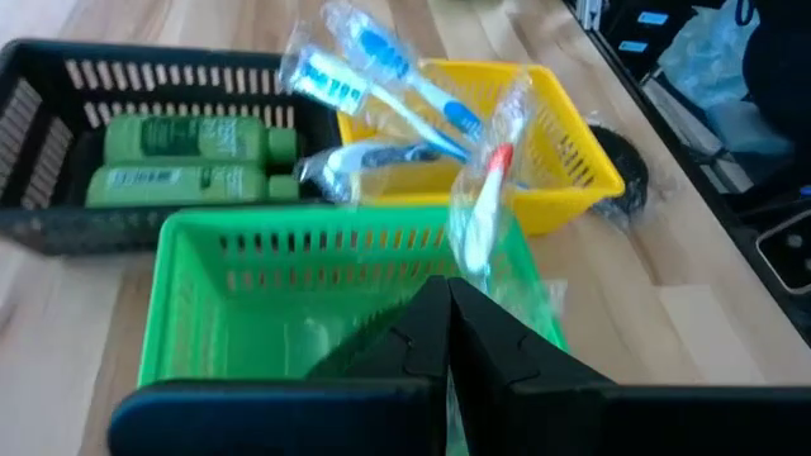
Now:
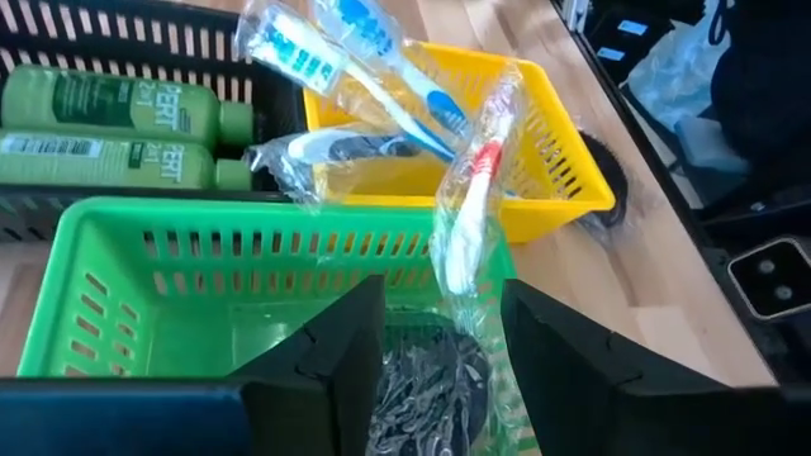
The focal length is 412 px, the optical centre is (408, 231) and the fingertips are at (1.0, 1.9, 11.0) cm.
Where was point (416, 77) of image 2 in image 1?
[432, 92]
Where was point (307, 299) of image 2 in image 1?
[350, 290]
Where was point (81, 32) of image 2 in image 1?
[158, 83]
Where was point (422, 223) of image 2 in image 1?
[445, 217]
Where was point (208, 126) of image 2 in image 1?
[260, 149]
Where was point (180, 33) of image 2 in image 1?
[233, 75]
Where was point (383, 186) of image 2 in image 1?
[409, 187]
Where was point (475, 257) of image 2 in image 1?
[489, 243]
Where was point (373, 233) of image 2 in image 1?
[403, 229]
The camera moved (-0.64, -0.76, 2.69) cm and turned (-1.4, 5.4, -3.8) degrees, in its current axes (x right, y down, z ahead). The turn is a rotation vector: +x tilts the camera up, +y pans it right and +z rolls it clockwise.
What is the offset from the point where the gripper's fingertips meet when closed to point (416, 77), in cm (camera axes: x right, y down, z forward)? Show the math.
Match in image 1: (432, 92)
Lens distortion: small
Corrected for the turn = (432, 92) rotated by (1.4, -5.4, 3.8) degrees = (403, 82)
Shift in x = 403 - 416 = -13 px
Pixels from centre = 403 - 408 = -5 px
Depth = (focal length × move right - pixels from centre × move ahead) / shift = (412 × (-0.64) - (-5) × 2.69) / (-13) = (-263.68 - (-13.45)) / (-13) = -250.23 / (-13) = 19.2 cm
Right of the camera = (x - centre x) × depth / focal length = (416 - 408) × 19.2 / 412 = 0.4 cm
Down from the camera = (y - centre y) × depth / focal length = (77 - 231) × 19.2 / 412 = -7.2 cm
Offset = (right, down, depth) - fingertips = (0.4, -7.2, 19.2) - (1.0, 1.9, 11.0) = (-0.6, -9.1, 8.2) cm
Between the fingers? no
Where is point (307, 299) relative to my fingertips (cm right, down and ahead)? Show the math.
Match in image 1: (350, 290)
Lens distortion: small
Corrected for the turn = (350, 290) rotated by (1.4, -5.4, 3.8) degrees = (306, 275)
Shift in y = 275 - 299 = -24 px
Pixels from centre = 275 - 231 = 44 px
Depth = (focal length × move down - pixels from centre × move ahead) / shift = (412 × (-0.76) - 44 × 2.69) / (-24) = (-313.12 - 118.36) / (-24) = -431.48 / (-24) = 18.0 cm
Right of the camera = (x - centre x) × depth / focal length = (307 - 408) × 18.0 / 412 = -4.4 cm
Down from the camera = (y - centre y) × depth / focal length = (299 - 231) × 18.0 / 412 = 3.0 cm
Offset = (right, down, depth) - fingertips = (-4.4, 3.0, 18.0) - (1.0, 1.9, 11.0) = (-5.4, 1.1, 7.0) cm
Between the fingers? no
